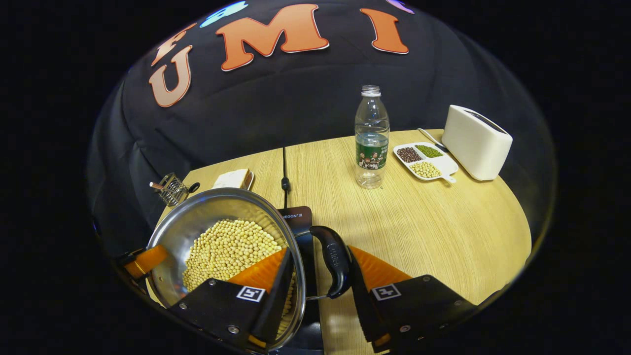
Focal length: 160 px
nearer the camera? the black side handle seen at column 335, row 261 or the spot at pixel column 413, row 109
Answer:
the black side handle seen at column 335, row 261
Could you estimate how far the cooktop seen at column 298, row 219 is from the camera?
Answer:
22.9 centimeters
Which is closer: the spot at pixel column 372, row 232, the pot seen at column 222, row 236?
Answer:
the pot seen at column 222, row 236
Distance, the pot seen at column 222, row 236 to the cooktop seen at column 298, row 219?
Answer:
12.2 centimeters
What depth does the camera see the spot at pixel column 408, row 208 at?
Answer:
25.2 centimeters
Estimate the distance that separates the black side handle seen at column 335, row 261 and the spot at pixel column 184, row 159.
Answer:
72.0 centimeters
